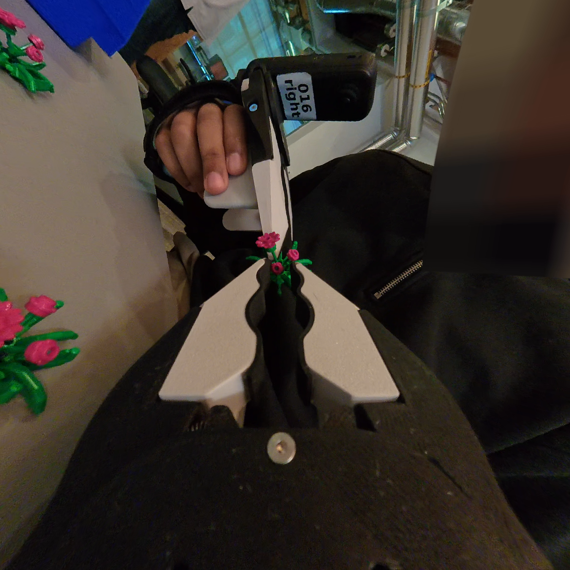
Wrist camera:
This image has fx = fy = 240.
- How far into the scene is the surface at x=193, y=362, counting from the camera (cm)? Roughly is fine. Answer in a sentence.
- Seen from the camera, the surface at x=193, y=362 lies at a depth of 7 centimeters.
- how far the top pink blossom @ x=267, y=240 from the blue bin @ x=86, y=21
[cm] Roughly is fine. Answer in a sentence.
- In the real scene, the top pink blossom @ x=267, y=240 and the blue bin @ x=86, y=21 are separated by 30 centimeters, point to point.
- Now find how far the surface at x=32, y=432 is from the small lego flower sprig @ x=281, y=271. [cm] Roughly is fine. Answer in a sentence.
- The small lego flower sprig @ x=281, y=271 and the surface at x=32, y=432 are 12 centimeters apart.
